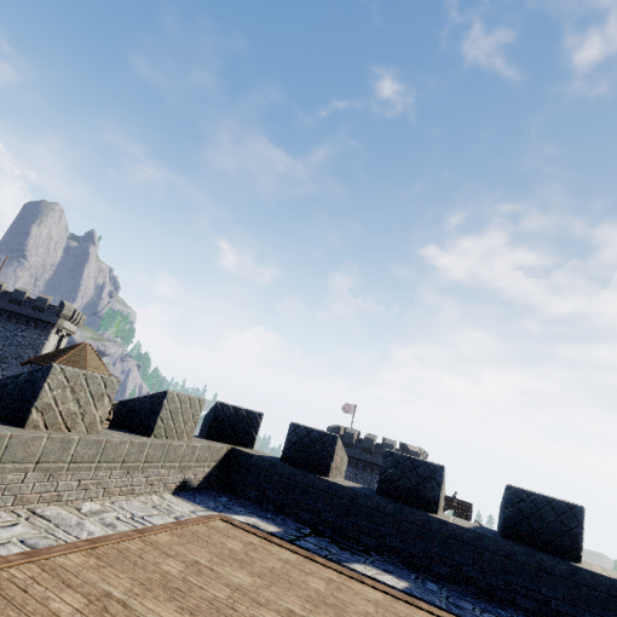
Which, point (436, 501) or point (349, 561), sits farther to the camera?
point (436, 501)

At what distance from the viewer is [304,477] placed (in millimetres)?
9164

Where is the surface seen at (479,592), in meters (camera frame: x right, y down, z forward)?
(3.20, 5.30, 7.22)

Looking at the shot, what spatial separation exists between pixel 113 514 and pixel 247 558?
2281 millimetres

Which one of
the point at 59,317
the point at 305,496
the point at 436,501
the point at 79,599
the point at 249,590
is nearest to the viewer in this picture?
the point at 79,599

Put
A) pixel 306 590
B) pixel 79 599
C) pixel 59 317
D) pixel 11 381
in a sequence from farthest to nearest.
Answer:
pixel 59 317 > pixel 11 381 > pixel 306 590 > pixel 79 599

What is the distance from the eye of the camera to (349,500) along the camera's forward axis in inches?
339

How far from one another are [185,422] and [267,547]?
3.33m

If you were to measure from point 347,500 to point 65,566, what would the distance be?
18.4ft

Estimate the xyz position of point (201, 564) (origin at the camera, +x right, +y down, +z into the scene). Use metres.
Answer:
(-1.46, 3.55, 5.49)

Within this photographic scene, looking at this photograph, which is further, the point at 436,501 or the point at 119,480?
the point at 436,501

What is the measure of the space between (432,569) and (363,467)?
4317 cm

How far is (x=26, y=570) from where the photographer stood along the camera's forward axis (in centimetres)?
427

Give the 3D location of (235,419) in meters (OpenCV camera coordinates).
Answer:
(-1.94, 3.00, 10.56)

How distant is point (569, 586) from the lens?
6.76 m

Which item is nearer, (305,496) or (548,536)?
(548,536)

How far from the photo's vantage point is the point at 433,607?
597 centimetres

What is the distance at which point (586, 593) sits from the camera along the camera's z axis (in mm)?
6641

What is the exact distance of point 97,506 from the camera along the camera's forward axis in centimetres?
659

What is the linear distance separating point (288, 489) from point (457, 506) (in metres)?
31.1

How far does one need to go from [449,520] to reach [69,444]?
7.11 meters

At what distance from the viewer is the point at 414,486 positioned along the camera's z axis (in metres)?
8.46

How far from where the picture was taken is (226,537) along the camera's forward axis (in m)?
6.72
